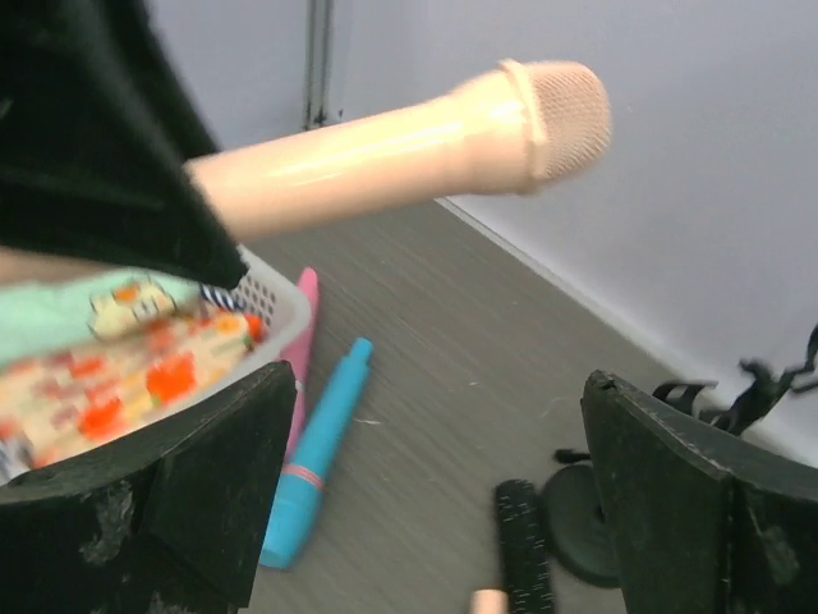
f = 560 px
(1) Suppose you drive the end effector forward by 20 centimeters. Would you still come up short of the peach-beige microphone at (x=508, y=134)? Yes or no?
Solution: no
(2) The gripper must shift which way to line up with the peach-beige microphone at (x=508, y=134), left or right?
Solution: Right, that's it.
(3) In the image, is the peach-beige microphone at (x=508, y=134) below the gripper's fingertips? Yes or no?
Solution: No.
